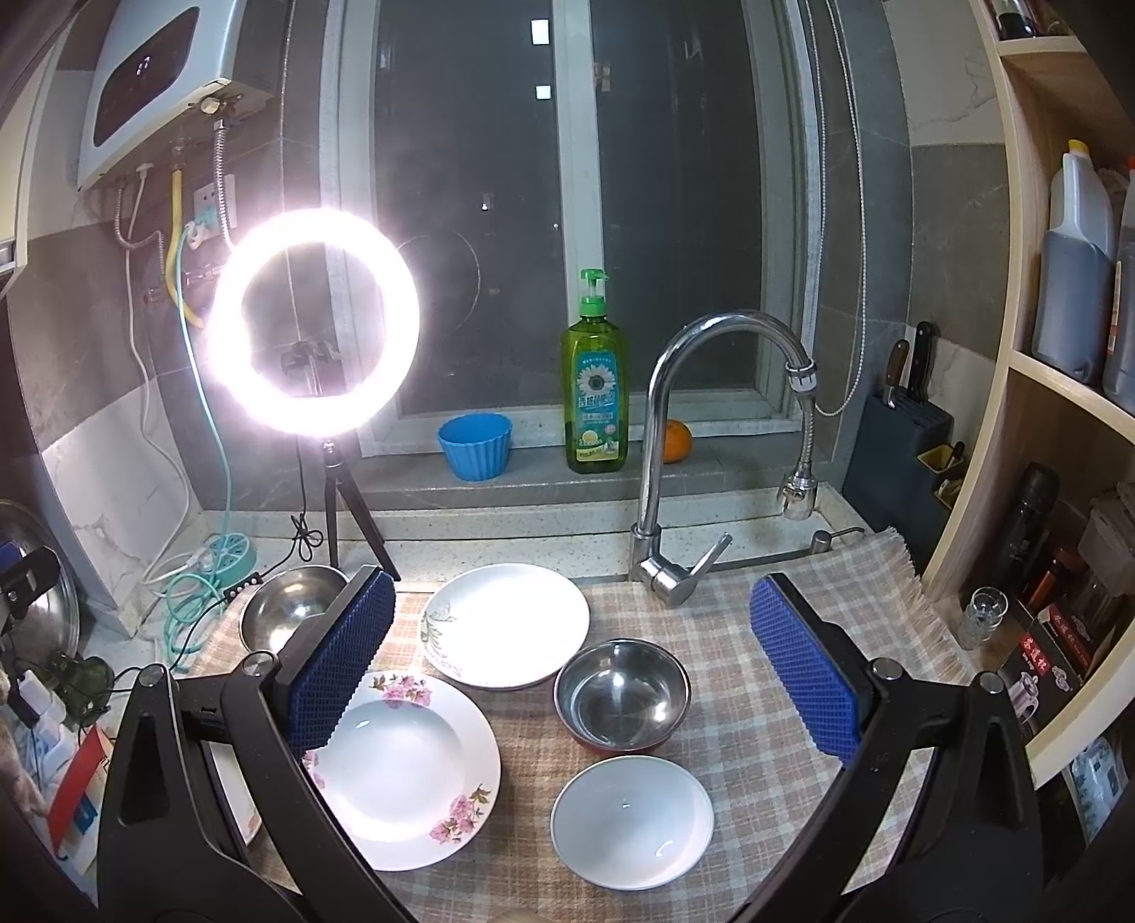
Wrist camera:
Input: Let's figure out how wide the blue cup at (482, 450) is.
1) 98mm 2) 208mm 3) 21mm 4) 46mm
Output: 1) 98mm
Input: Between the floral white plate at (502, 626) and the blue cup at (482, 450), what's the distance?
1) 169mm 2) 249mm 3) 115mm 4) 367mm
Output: 2) 249mm
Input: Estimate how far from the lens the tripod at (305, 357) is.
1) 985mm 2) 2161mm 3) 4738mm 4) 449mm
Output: 4) 449mm
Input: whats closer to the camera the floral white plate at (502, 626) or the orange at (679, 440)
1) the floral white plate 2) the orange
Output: 1) the floral white plate
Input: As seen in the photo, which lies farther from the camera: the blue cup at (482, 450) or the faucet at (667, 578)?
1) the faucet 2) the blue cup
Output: 2) the blue cup
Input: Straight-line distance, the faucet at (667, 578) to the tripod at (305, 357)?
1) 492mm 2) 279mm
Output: 1) 492mm
